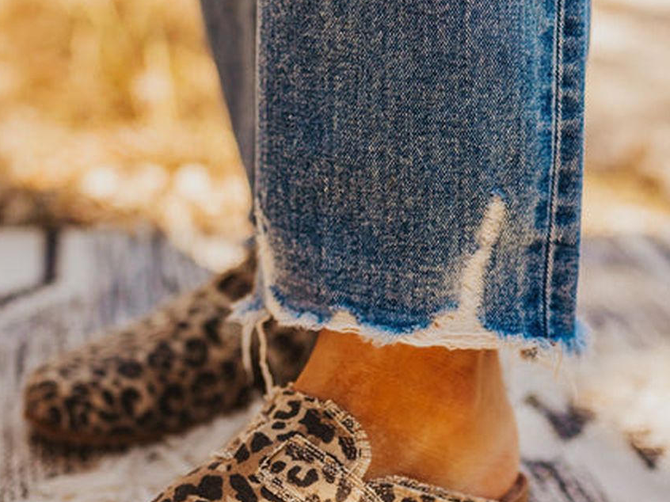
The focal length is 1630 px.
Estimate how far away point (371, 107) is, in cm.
68.6
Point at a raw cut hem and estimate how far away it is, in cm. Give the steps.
Position in the image: (412, 332)
Endpoints: (233, 307), (583, 350)
Size in the image = sqrt((583 - 233)^2 + (350 - 307)^2) = 353 px
Real size ≈ 15.2 cm
Distance from the camera = focal length * real size / size in the image = 1630 * 15.2 / 353 = 70.2 cm
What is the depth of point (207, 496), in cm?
73.7
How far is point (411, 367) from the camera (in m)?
0.75
